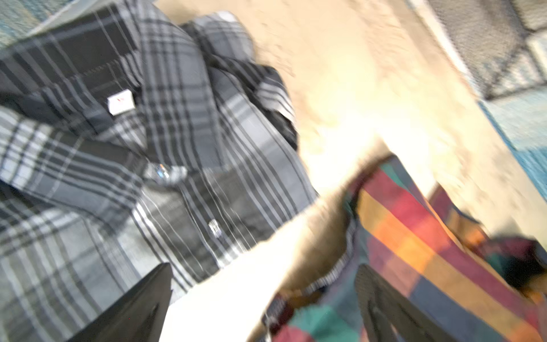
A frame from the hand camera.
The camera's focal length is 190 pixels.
If the grey-black-white plaid shirt seen at (175, 181) were pushed to the cloth seen at (401, 240), would it move closer to the viewer or farther from the viewer? Farther.
Is the cloth seen at (401, 240) positioned on the right or on the left of the grey-black-white plaid shirt seen at (175, 181), as seen in the image? Right.
If the grey-black-white plaid shirt seen at (175, 181) were slid to the cloth seen at (401, 240), which way would it move in the image, down or up? Down.
